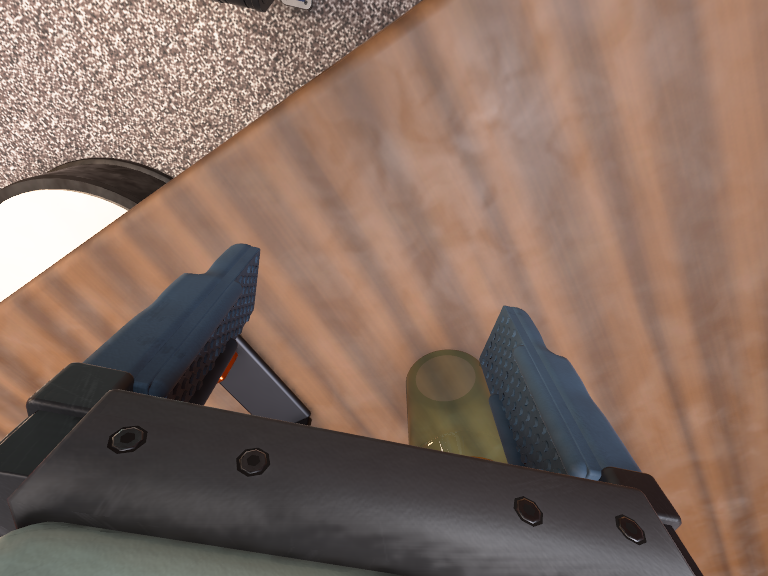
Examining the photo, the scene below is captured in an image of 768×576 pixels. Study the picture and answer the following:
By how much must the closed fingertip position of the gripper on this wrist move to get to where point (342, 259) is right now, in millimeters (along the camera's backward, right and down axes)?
(-156, -31, -31)

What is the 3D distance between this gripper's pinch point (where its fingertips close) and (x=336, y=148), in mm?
160

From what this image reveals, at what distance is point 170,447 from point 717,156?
1.173 ft

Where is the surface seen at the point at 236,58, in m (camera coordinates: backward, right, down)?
(-0.980, -0.376, -0.584)

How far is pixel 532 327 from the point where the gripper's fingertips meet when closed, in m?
0.06

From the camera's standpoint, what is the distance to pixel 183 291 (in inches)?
4.13

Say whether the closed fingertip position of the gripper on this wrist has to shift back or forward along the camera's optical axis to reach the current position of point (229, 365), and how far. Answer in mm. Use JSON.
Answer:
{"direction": "forward", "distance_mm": 170}

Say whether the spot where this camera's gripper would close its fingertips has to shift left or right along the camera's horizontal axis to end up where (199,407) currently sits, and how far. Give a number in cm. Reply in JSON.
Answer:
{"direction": "left", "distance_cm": 2.7}

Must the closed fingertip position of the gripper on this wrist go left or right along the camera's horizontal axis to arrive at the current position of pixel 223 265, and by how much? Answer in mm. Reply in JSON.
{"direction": "left", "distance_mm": 49}

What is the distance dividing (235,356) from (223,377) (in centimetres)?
2.7

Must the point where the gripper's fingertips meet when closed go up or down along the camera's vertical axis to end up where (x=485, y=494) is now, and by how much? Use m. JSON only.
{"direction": "down", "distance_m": 0.025}

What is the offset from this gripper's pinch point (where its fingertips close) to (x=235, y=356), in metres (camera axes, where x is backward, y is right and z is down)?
(-0.182, -0.127, 0.052)

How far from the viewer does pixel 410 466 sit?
0.06 m

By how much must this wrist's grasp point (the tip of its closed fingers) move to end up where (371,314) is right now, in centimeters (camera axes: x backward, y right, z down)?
(-18.0, -0.8, 1.5)

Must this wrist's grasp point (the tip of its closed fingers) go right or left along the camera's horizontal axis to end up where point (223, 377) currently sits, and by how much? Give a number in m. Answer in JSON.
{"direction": "left", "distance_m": 0.127}

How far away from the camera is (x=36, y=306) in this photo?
1.097 feet

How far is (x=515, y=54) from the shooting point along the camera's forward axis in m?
0.24

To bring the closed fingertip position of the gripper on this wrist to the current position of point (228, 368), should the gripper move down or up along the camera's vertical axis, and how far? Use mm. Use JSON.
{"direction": "down", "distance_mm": 59}

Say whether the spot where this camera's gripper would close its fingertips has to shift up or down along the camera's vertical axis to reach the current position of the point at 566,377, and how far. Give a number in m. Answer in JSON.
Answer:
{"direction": "down", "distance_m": 0.019}
